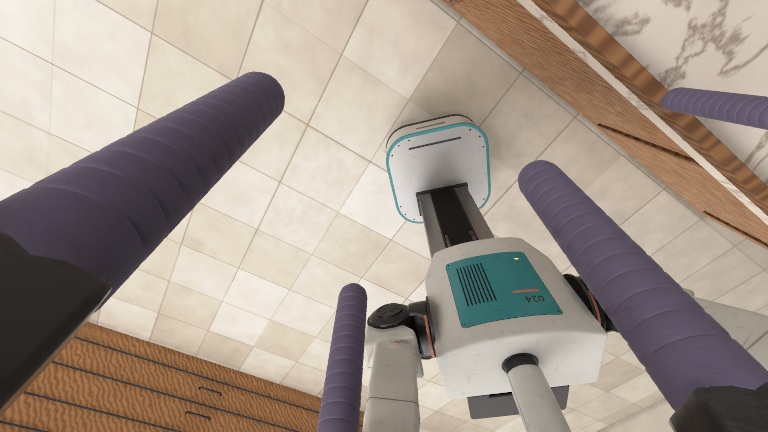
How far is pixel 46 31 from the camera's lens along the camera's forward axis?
4.550ft

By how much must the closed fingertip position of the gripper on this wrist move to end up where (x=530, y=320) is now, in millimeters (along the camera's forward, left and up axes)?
(404, -271, -202)

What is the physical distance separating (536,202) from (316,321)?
8.289 ft

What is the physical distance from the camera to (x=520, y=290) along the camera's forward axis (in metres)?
0.61

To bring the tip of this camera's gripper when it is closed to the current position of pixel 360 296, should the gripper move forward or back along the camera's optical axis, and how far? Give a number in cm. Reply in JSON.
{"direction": "forward", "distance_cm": 2.4}

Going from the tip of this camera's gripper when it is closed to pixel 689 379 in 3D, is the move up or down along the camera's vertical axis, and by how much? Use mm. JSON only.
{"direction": "down", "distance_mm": 39}

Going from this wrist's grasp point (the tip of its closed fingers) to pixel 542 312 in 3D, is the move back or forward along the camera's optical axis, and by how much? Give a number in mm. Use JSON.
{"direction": "forward", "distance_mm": 414}

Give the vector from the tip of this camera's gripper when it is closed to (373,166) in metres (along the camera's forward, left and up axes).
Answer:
(1.579, 0.063, 0.282)

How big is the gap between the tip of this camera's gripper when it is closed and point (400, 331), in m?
0.51

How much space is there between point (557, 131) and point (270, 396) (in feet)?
10.34

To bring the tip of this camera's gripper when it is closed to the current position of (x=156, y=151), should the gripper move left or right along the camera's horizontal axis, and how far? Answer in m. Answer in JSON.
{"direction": "left", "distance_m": 0.041}

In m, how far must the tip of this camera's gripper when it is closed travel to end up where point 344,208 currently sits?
1.74

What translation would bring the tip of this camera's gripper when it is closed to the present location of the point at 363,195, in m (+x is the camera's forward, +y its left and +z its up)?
(1.675, 0.128, 0.118)

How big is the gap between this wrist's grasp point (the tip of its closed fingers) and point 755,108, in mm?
223

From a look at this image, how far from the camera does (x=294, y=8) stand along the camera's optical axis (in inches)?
52.59

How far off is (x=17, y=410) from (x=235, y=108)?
3.21m

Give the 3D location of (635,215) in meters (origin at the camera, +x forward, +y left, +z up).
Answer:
(1.877, -1.608, 0.003)

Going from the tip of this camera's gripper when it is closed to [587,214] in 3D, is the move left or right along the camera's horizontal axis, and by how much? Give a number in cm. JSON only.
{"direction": "right", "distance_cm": 6.2}

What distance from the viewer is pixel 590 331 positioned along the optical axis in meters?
0.52

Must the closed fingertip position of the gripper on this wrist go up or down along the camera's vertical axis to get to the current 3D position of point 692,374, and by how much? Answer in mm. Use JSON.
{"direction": "down", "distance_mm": 38}
